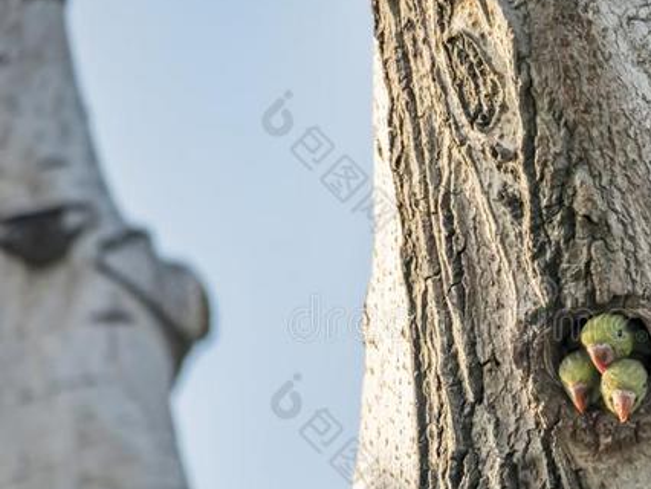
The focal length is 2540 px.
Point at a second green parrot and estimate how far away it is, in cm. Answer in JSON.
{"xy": [624, 387], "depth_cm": 190.5}
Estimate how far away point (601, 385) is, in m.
1.921
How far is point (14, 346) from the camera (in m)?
1.250
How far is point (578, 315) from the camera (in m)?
1.927
